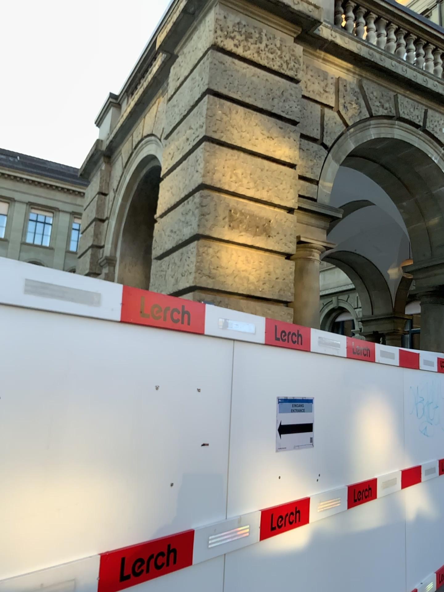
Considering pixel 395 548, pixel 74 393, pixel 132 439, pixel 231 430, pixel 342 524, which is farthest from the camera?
pixel 395 548

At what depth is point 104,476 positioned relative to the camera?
1.85 metres

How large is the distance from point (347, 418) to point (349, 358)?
1.35ft

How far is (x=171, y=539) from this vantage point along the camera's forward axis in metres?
2.07

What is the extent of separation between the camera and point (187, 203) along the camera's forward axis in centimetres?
498

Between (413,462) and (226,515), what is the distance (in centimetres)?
256

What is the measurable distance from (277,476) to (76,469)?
1.31 metres

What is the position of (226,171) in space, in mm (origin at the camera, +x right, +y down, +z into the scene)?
(55, -1185, 4973)

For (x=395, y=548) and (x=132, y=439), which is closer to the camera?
(x=132, y=439)

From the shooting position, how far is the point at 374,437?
3.70 m

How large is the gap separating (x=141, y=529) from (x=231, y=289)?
9.84 ft

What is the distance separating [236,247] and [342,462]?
91.0 inches

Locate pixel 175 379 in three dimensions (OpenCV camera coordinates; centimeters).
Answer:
(-20, 39, 219)

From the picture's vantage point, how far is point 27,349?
5.44 feet

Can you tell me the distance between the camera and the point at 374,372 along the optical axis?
12.4ft

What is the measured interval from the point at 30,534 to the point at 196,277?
10.6 feet

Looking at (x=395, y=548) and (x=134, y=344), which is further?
(x=395, y=548)

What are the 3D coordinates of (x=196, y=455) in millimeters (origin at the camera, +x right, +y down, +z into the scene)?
(-111, 751, 2250)

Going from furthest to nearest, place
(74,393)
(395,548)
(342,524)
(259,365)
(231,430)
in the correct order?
(395,548)
(342,524)
(259,365)
(231,430)
(74,393)

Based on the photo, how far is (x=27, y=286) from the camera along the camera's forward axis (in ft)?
5.50

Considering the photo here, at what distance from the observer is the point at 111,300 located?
6.36ft

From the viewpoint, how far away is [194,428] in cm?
225
